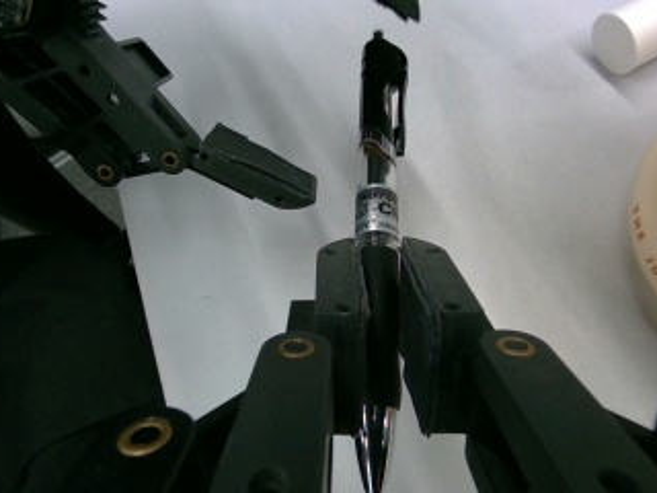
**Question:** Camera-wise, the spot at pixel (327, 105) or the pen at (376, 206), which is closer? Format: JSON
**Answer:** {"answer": "pen at (376, 206)"}

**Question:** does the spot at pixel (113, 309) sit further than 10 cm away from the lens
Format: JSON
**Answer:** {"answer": true}

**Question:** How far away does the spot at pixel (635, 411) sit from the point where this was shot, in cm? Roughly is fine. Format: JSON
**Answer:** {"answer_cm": 14}

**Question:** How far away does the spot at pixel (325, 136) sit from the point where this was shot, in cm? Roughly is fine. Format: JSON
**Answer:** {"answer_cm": 22}

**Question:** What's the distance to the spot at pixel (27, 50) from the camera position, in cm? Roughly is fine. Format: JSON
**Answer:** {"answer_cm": 13}

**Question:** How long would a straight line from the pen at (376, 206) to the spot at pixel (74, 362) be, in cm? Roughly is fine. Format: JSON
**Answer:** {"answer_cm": 21}

